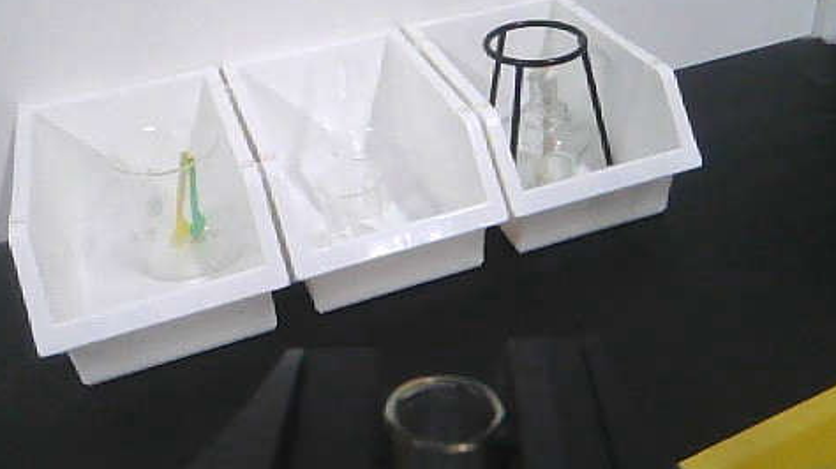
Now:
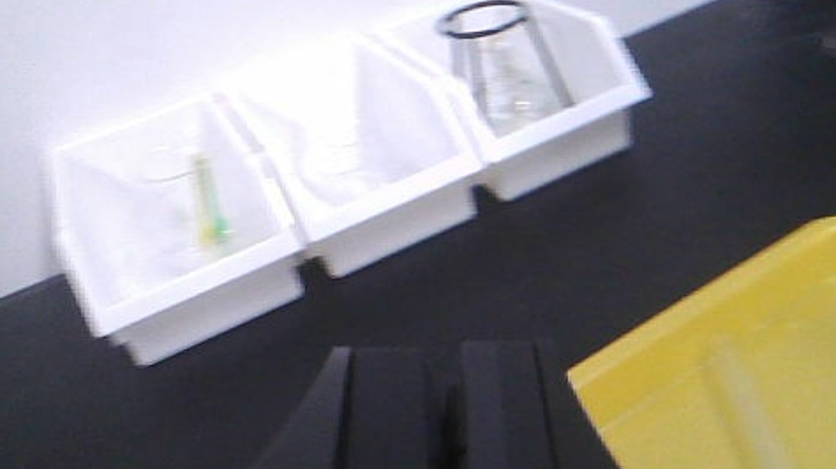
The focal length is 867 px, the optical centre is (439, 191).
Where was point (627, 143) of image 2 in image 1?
[666, 206]
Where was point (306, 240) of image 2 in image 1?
[291, 277]
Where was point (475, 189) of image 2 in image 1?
[489, 231]
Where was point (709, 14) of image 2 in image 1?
[770, 63]
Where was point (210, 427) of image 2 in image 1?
out of view
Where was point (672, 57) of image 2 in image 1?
[724, 110]
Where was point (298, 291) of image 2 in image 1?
[275, 322]
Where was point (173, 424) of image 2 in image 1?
[110, 468]
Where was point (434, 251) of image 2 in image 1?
[434, 300]
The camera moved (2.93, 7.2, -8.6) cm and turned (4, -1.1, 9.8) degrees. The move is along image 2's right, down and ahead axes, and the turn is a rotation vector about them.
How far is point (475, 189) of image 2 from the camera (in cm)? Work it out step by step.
In image 1: (489, 231)
Lens distortion: small
Without the rotation = (489, 231) rotated by (-4, 1.1, -9.8) degrees = (517, 281)
Parallax in y = 281 - 189 = 92 px
Pixels from centre = 281 - 191 = 90 px
Depth = (focal length * move down - pixels from centre * move ahead) / parallax = (867 * 7.2 - 90 * (-8.6)) / 92 = (6242.4 - (-774)) / 92 = 7016.4 / 92 = 76.3 cm
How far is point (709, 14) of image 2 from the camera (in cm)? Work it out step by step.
In image 1: (770, 63)
Lens distortion: small
Without the rotation = (770, 63) rotated by (-4, 1.1, -9.8) degrees = (764, 68)
Parallax in x = 764 - 709 = 55 px
Pixels from centre = 764 - 439 = 325 px
Depth = (focal length * move right - pixels from centre * move ahead) / parallax = (867 * 2.93 - 325 * (-8.6)) / 55 = (2540.31 - (-2795)) / 55 = 5335.31 / 55 = 97.0 cm
